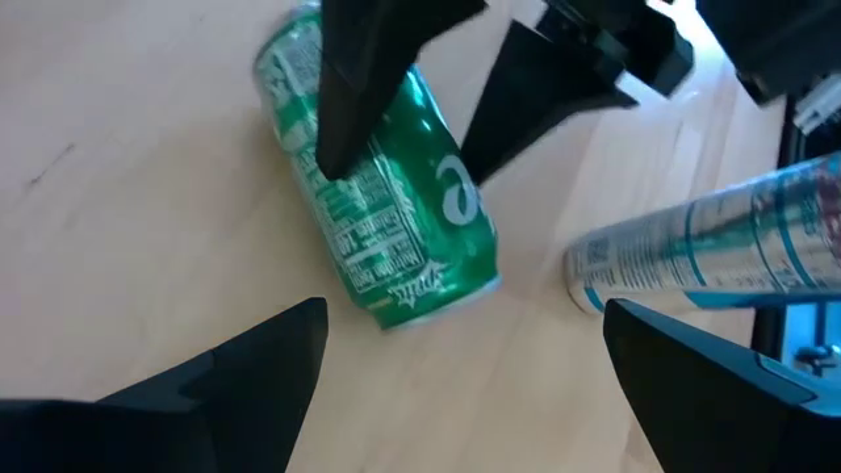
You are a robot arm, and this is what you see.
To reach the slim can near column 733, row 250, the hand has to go right.
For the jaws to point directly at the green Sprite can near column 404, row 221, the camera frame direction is up.
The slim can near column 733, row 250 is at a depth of 6.5 inches.
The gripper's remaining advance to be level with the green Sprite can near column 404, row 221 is 1.8 inches.
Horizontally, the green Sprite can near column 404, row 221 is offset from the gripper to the left.
